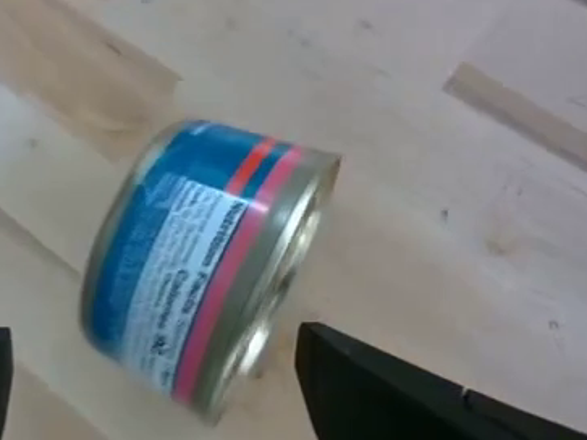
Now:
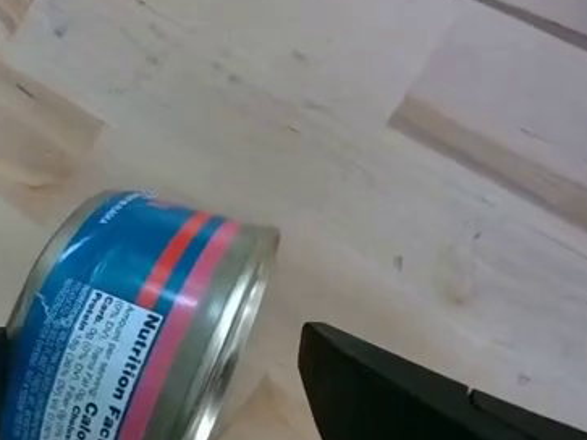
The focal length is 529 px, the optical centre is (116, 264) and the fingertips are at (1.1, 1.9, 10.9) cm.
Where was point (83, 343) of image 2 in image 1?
[178, 221]
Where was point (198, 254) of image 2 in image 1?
[269, 168]
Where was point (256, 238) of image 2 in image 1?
[319, 161]
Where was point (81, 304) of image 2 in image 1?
[178, 191]
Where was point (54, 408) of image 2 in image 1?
[148, 275]
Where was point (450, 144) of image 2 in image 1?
[500, 109]
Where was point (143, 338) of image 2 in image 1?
[230, 218]
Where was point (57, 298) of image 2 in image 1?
[157, 186]
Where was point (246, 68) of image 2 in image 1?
[315, 34]
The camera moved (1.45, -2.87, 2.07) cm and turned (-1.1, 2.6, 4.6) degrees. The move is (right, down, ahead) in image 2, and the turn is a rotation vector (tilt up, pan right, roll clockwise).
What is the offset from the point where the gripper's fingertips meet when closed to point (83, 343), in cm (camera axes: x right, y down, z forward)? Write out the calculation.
Match in image 1: (178, 221)
Lens distortion: small
Corrected for the turn = (178, 221) rotated by (1.1, -2.6, -4.6) degrees = (150, 207)
Parallax in y = 207 − 343 = -136 px
Pixels from centre = 207 − 264 = -57 px
Depth = (focal length × move down − pixels from centre × move ahead) / parallax = (529 × (-2.87) − (-57) × 2.07) / (-136) = (-1518.23 − (-117.99)) / (-136) = -1400.24 / (-136) = 10.3 cm
Right of the camera = (x − centre x) × depth / focal length = (83 − 116) × 10.3 / 529 = -0.6 cm
Down from the camera = (y − centre y) × depth / focal length = (343 − 264) × 10.3 / 529 = 1.5 cm
Offset = (right, down, depth) − fingertips = (-0.6, 1.5, 10.3) − (1.1, 1.9, 10.9) = (-1.7, -0.4, -0.6) cm
If I closed now, would that point be between the fingertips? yes
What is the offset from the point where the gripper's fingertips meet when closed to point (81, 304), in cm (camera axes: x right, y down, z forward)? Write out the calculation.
Match in image 1: (178, 191)
Lens distortion: small
Corrected for the turn = (178, 191) rotated by (1.1, -2.6, -4.6) degrees = (148, 177)
Parallax in y = 177 − 304 = -127 px
Pixels from centre = 177 − 264 = -87 px
Depth = (focal length × move down − pixels from centre × move ahead) / parallax = (529 × (-2.87) − (-87) × 2.07) / (-127) = (-1518.23 − (-180.09)) / (-127) = -1338.14 / (-127) = 10.5 cm
Right of the camera = (x − centre x) × depth / focal length = (81 − 116) × 10.5 / 529 = -0.7 cm
Down from the camera = (y − centre y) × depth / focal length = (304 − 264) × 10.5 / 529 = 0.8 cm
Offset = (right, down, depth) − fingertips = (-0.7, 0.8, 10.5) − (1.1, 1.9, 10.9) = (-1.8, -1.1, -0.4) cm
If I closed now, would that point be between the fingertips? maybe
